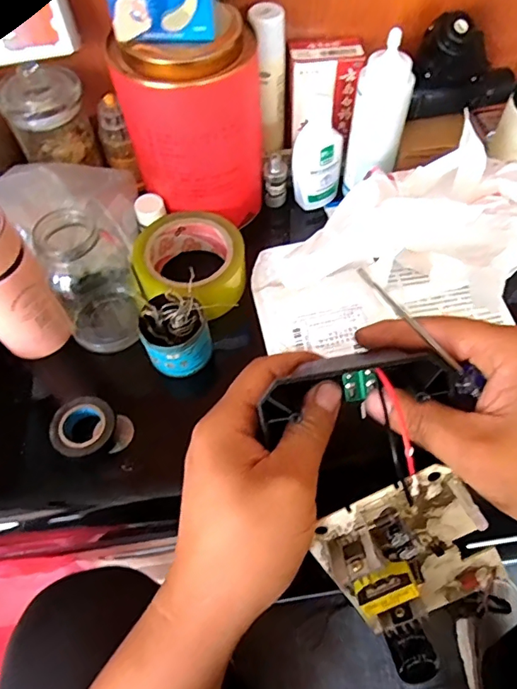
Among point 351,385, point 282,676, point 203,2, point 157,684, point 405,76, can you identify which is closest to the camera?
point 157,684

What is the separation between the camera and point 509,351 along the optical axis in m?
0.203

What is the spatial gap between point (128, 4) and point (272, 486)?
1.207ft

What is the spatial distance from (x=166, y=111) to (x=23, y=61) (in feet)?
0.488

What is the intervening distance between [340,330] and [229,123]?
0.207m

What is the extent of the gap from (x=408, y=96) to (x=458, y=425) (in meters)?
0.376

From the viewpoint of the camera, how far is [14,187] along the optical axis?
1.526 ft

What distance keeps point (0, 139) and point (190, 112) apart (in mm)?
226

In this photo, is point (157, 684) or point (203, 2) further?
point (203, 2)

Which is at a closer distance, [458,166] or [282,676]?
[458,166]

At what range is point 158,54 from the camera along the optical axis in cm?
40.2

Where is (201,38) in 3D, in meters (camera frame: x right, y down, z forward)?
(-0.044, -0.239, 0.396)

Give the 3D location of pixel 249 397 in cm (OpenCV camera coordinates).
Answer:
(-0.4, 2.7, 24.7)

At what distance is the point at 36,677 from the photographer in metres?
0.302

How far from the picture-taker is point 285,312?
46.5cm

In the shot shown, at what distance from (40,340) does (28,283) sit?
0.189 ft

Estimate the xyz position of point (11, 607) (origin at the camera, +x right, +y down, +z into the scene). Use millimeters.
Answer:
(-250, 267, 493)

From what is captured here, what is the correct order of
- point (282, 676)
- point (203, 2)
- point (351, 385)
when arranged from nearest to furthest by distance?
1. point (351, 385)
2. point (203, 2)
3. point (282, 676)

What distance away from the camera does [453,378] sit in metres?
0.224

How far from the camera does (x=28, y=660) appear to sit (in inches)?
11.99

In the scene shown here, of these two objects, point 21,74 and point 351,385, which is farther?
point 21,74

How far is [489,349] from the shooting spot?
8.30 inches

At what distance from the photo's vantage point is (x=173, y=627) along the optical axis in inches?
8.20
